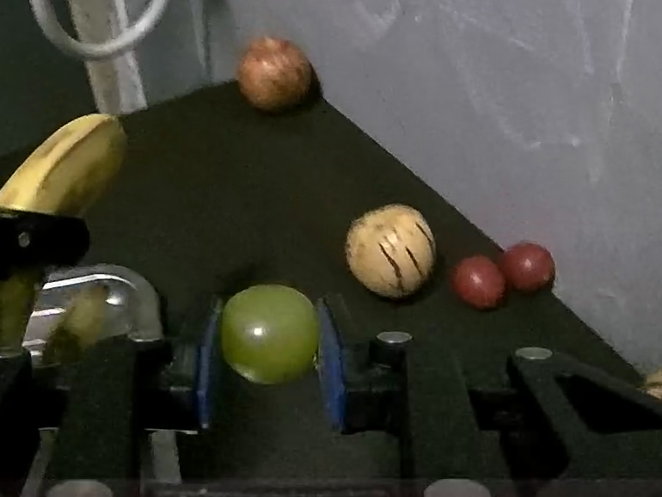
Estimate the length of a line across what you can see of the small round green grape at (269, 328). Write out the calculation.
Actual size ≈ 2.2 cm
Opposite edges: (269, 285), (269, 383)
Size in pixels = 383 - 285 = 98 px
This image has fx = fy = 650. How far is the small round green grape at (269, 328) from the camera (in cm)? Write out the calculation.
Distance from the camera = focal length * actual size / size in pixels = 650 * 2.2 / 98 = 14.6 cm
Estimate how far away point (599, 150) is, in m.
0.307
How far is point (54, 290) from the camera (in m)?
0.397
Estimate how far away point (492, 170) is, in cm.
39.8
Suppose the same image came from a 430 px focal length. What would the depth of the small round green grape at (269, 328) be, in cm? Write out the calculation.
Distance from the camera = focal length * actual size / size in pixels = 430 * 2.2 / 98 = 9.7 cm
